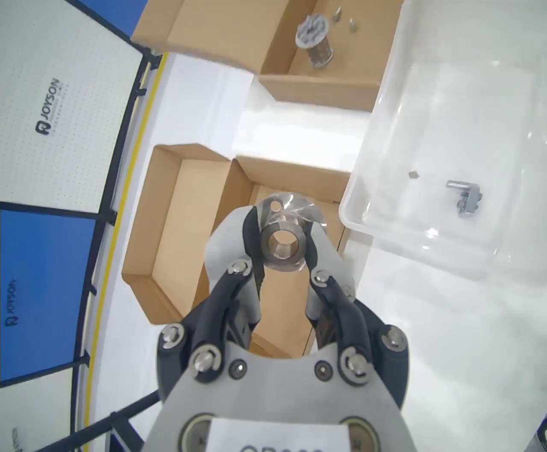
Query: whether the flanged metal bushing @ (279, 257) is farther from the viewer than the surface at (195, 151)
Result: No
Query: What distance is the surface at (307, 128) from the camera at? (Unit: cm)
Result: Maybe 35.2 centimeters.
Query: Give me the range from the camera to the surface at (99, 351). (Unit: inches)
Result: The surface at (99, 351) sits about 59.5 inches away.
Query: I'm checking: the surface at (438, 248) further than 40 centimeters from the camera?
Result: No
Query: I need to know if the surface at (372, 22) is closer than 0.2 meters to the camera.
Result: No
